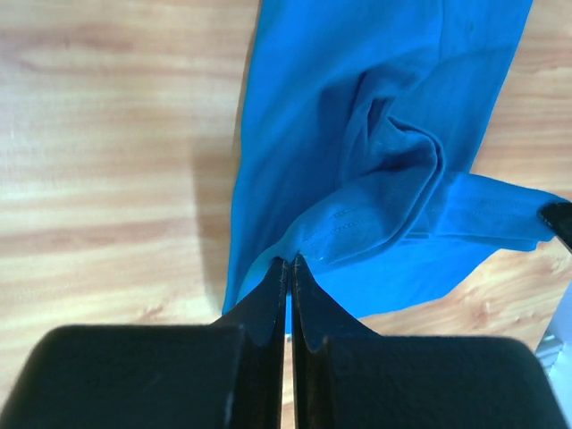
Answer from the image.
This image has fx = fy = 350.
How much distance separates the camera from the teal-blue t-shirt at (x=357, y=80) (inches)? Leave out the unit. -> 8.1
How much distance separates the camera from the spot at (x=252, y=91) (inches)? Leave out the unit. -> 7.5
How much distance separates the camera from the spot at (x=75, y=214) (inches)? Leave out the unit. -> 7.3
